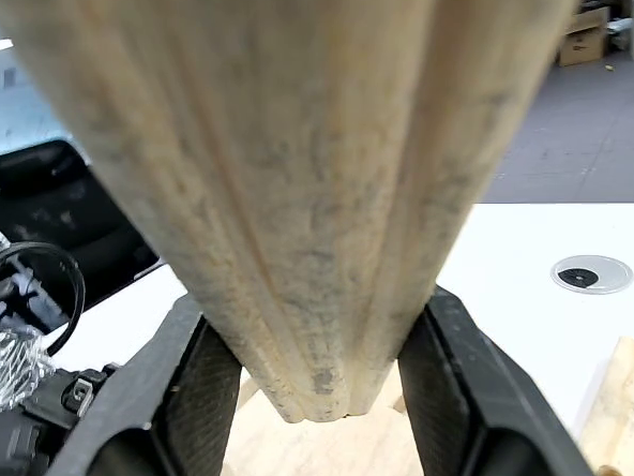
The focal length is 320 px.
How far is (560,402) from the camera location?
0.661 ft

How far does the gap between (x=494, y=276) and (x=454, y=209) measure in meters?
0.32

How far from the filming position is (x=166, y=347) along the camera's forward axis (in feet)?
0.20

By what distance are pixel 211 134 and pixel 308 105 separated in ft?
0.04

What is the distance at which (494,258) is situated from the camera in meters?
0.34

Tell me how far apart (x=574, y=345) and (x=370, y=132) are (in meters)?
0.28

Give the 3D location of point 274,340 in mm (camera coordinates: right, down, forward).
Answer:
(-9, 22, 67)

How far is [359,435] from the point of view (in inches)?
7.89

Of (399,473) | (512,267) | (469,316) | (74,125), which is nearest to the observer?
(74,125)

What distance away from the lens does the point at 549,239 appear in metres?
0.34

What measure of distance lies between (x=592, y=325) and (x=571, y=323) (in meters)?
0.01

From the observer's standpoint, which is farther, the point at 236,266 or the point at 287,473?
the point at 287,473

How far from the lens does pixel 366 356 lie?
0.07 metres

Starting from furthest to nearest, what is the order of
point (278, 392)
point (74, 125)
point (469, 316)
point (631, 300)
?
point (631, 300) > point (278, 392) > point (469, 316) > point (74, 125)

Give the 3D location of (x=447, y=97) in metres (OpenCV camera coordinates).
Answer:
(0.015, -0.016, 0.039)

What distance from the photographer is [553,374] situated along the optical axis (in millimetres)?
219

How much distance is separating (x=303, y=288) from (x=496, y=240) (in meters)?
0.38

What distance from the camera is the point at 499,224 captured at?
1.291 feet

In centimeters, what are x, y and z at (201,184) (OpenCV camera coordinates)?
(-1.5, -0.7, 4.4)

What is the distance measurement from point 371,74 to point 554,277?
1.110ft

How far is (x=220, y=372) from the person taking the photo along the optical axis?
0.07m

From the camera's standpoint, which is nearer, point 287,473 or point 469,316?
point 469,316

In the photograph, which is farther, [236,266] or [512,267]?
[512,267]
